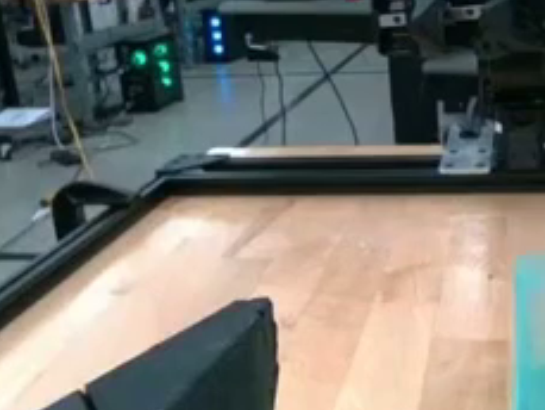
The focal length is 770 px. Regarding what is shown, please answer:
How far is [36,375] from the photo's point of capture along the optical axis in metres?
0.520

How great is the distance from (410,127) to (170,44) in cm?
392.5

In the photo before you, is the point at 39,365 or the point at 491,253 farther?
the point at 491,253

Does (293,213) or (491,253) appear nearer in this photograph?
(491,253)

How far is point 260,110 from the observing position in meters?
4.527

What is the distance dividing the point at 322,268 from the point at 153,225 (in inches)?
8.22

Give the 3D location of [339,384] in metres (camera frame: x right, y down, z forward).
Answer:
(0.041, 0.105, 0.458)

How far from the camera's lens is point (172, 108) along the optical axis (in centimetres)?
487.9

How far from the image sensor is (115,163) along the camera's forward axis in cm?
385.6

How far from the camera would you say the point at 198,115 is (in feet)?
15.005

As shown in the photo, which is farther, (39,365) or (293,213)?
(293,213)

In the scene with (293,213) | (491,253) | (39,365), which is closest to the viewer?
(39,365)

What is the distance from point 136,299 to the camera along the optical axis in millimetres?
608

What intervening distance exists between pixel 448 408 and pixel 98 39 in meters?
4.452

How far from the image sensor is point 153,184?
2.692 ft

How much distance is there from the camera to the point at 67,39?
4.534 metres

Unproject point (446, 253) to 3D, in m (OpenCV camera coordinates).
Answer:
(0.140, 0.039, 0.610)

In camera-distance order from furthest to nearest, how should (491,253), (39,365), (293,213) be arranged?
(293,213), (491,253), (39,365)

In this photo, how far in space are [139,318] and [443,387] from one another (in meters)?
0.236

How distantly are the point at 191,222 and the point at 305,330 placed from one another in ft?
0.822

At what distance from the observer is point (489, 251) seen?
23.78 inches

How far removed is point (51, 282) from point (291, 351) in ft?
0.764

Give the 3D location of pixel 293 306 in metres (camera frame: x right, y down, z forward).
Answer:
(0.018, 0.072, 0.560)
